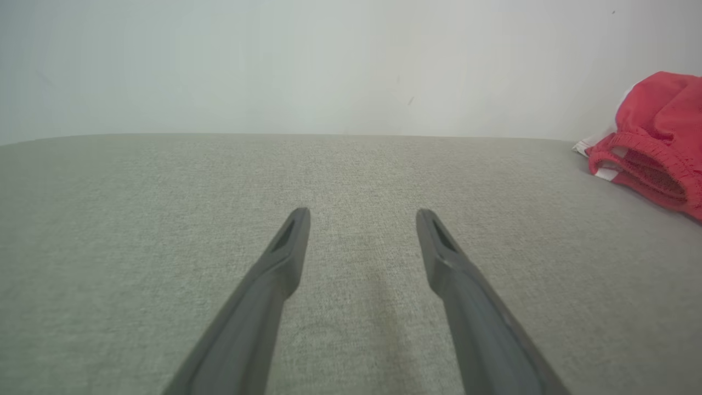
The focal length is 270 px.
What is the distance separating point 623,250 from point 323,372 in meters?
0.228

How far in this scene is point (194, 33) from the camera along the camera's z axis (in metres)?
0.386

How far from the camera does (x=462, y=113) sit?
542 mm

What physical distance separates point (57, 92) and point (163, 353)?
0.534 m

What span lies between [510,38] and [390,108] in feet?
0.820

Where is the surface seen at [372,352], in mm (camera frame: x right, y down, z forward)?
(9, 64, 117)

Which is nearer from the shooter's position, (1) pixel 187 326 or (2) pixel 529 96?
(1) pixel 187 326

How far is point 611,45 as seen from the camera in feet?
1.675

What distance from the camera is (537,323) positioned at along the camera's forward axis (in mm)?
135

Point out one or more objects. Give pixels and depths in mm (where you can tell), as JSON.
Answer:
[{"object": "garment", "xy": [652, 148]}, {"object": "pale wall", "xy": [329, 66], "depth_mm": 447}]

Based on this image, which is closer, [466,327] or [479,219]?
[466,327]

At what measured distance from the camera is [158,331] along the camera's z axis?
0.381 ft

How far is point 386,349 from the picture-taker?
0.119 meters

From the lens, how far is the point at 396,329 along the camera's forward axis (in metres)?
0.126

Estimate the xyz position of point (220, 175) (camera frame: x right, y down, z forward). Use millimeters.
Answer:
(-107, -27, 218)

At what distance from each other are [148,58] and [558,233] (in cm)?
56.2

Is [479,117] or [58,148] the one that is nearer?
[58,148]

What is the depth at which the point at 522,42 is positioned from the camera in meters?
0.480
